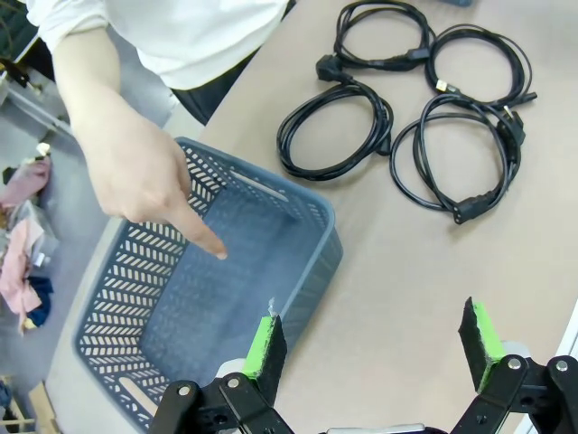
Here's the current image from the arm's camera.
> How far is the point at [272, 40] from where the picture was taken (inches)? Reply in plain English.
The depth of the point at [272, 40] is 20.9 in.
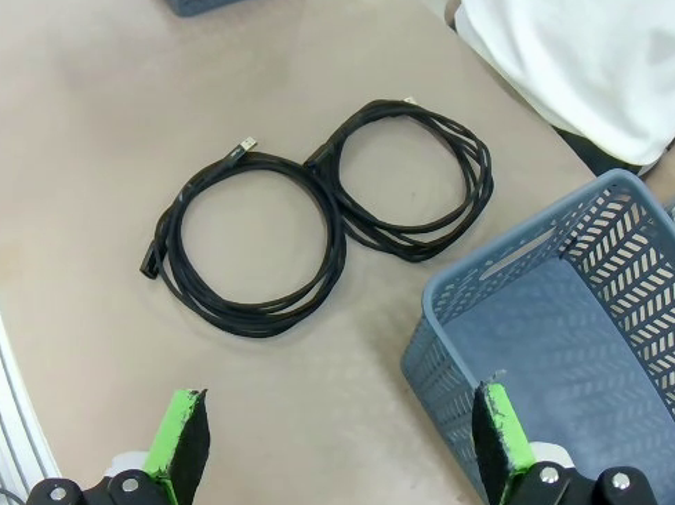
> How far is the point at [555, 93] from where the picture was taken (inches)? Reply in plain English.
The depth of the point at [555, 93] is 20.3 in.
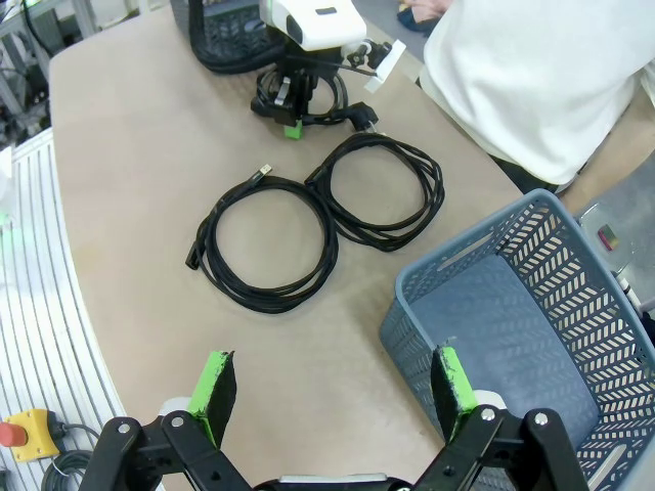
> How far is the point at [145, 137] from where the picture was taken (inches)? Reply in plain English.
The depth of the point at [145, 137] is 19.6 in.
